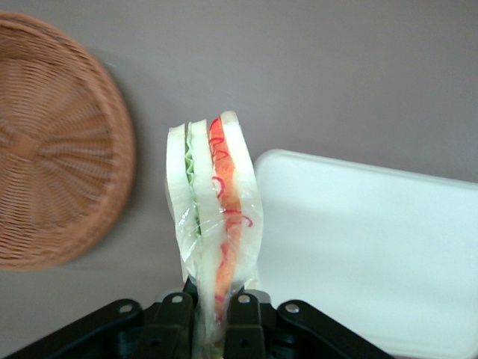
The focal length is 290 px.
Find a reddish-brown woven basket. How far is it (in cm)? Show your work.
Position in the image: (67, 142)
Edges: (67, 37), (67, 259)
Apparent size = 259 - 37 = 222 px
Actual size ≈ 25.3 cm
Depth = focal length · actual size / apparent size = 290 · 25.3 / 222 = 33.0 cm
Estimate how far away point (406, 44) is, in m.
0.379
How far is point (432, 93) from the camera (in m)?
0.387
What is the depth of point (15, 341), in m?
0.416
